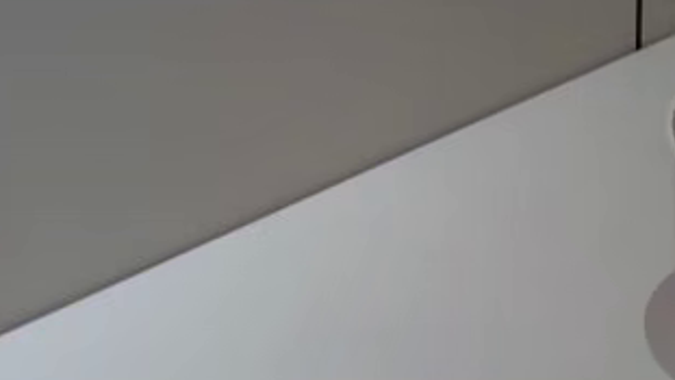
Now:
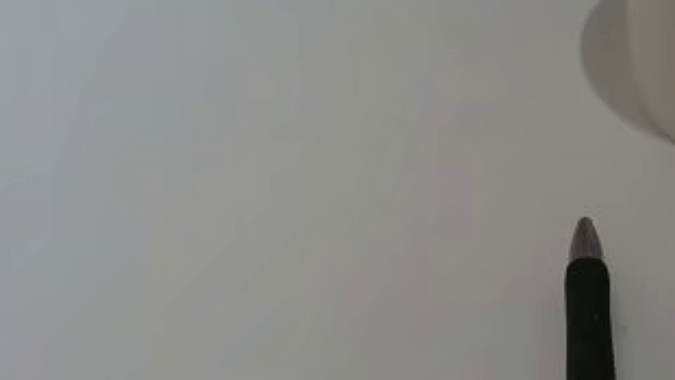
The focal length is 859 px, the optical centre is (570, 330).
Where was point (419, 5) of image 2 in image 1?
[526, 281]
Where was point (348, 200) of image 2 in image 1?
out of view
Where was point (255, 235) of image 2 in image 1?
out of view
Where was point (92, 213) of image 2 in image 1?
out of view
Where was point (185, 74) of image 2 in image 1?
[355, 330]
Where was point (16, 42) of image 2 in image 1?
[235, 300]
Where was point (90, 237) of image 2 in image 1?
out of view
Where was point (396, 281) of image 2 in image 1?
out of view
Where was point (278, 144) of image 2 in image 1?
out of view
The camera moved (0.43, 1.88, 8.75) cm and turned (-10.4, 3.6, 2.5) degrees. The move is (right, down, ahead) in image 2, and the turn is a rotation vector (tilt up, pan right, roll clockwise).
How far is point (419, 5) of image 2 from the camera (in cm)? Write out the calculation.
Same point in image 1: (526, 281)
Lens distortion: small
Corrected for the turn = (526, 281) rotated by (10.4, -3.6, -2.5) degrees = (464, 124)
Shift in y = 124 - 5 = 119 px
Pixels from centre = 124 - 330 = -206 px
Depth = (focal length * move down - pixels from centre * move ahead) / shift = (859 * 1.88 - (-206) * 8.75) / 119 = (1614.92 - (-1802.5)) / 119 = 3417.42 / 119 = 28.7 cm
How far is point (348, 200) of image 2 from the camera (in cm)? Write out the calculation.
Same point in image 1: out of view, so can't triangulate
Depth: about 23.6 cm
